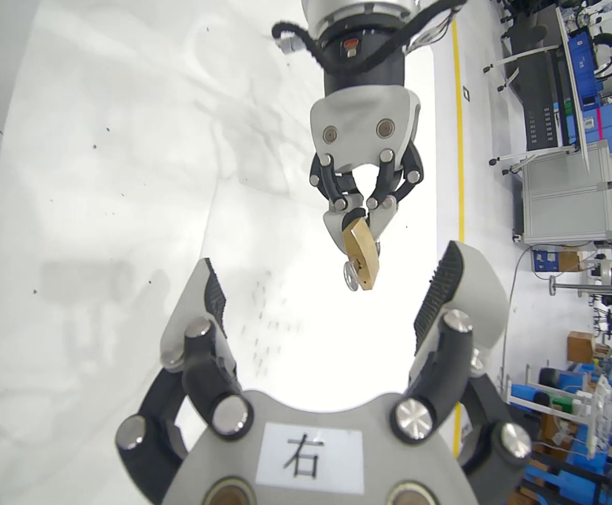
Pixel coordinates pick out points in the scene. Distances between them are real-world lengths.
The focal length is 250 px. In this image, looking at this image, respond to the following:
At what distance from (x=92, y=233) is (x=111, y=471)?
0.725ft

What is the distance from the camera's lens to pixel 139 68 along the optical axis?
0.765 feet

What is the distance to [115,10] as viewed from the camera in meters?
0.221

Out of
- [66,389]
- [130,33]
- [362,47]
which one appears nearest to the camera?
[362,47]

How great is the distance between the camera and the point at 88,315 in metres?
0.211

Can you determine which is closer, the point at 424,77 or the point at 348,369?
the point at 348,369

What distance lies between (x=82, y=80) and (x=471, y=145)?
2878mm

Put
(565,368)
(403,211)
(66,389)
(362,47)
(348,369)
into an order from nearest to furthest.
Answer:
(362,47), (66,389), (348,369), (403,211), (565,368)

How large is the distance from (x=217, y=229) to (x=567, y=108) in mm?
3642

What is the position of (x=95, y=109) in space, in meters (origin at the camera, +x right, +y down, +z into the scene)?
(-0.196, -0.133, 0.215)

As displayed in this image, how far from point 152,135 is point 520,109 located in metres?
4.741

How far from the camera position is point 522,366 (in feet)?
9.009

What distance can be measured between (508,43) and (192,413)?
5.235 meters

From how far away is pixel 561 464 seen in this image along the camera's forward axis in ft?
4.664

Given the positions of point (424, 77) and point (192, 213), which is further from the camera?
point (424, 77)

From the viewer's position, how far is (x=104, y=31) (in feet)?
0.712

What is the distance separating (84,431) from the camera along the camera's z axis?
20.3 cm

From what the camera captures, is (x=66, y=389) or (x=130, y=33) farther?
(x=130, y=33)

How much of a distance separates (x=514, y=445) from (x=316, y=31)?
0.747 ft

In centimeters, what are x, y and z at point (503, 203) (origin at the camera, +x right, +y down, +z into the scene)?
(219.7, -53.9, 263.4)

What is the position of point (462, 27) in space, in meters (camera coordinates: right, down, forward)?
(1.656, -2.377, 2.380)

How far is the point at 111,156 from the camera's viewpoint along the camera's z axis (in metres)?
0.222

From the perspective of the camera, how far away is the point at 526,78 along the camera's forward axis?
2.532 metres
